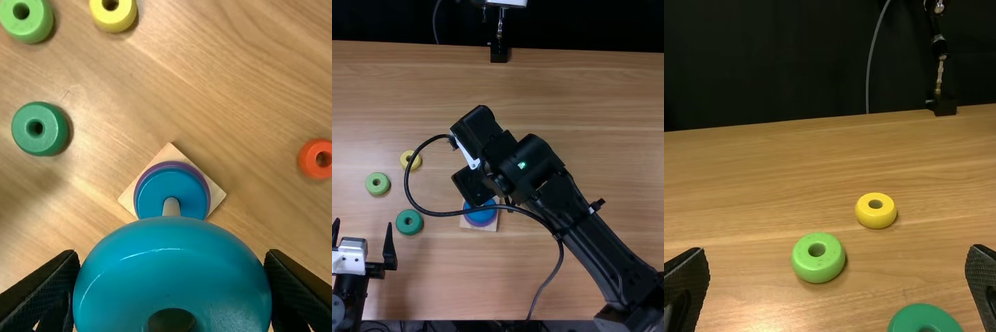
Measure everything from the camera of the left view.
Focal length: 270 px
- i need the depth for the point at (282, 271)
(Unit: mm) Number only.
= 73
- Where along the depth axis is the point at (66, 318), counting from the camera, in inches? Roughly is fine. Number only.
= 3
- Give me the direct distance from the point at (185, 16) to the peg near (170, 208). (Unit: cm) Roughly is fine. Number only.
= 21
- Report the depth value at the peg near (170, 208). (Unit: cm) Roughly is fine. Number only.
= 21
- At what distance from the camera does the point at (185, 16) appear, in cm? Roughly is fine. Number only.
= 29
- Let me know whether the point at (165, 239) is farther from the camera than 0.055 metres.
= Yes
